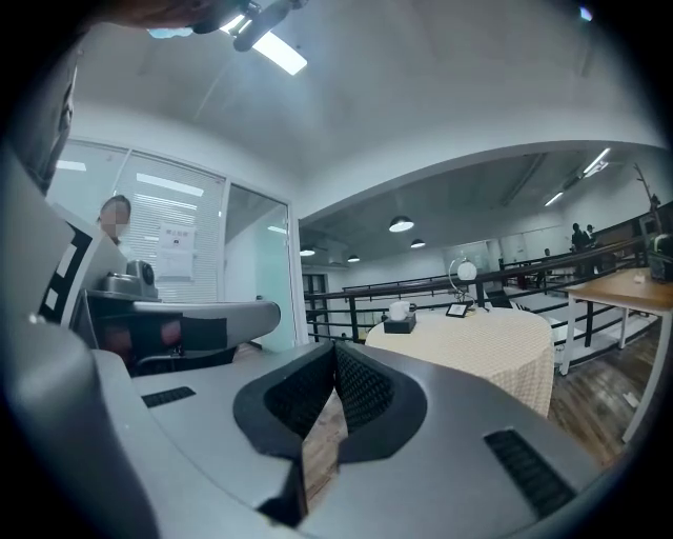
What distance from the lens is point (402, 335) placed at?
2.578 ft

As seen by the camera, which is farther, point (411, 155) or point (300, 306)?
point (300, 306)

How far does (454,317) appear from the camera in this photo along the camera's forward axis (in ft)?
2.879

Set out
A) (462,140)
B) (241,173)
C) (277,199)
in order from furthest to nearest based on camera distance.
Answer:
(277,199) > (241,173) > (462,140)

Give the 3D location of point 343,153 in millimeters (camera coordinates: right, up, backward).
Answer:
(97, 1616, -1989)

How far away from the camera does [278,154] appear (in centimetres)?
208.3

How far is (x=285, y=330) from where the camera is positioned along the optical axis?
2.015 metres

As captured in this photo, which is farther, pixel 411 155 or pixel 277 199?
pixel 277 199

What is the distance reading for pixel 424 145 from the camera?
1348 mm

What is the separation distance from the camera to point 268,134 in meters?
1.954

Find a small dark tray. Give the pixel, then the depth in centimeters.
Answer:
[400,325], 80.5 centimeters

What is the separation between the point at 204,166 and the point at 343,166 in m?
1.683

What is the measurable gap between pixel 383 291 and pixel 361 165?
1.555 metres

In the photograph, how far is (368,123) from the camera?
1780 millimetres

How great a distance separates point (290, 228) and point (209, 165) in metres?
1.270

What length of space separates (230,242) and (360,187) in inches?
63.44

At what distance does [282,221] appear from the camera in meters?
2.172

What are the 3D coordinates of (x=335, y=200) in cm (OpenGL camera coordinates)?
(-0.8, 84.3, -195.2)
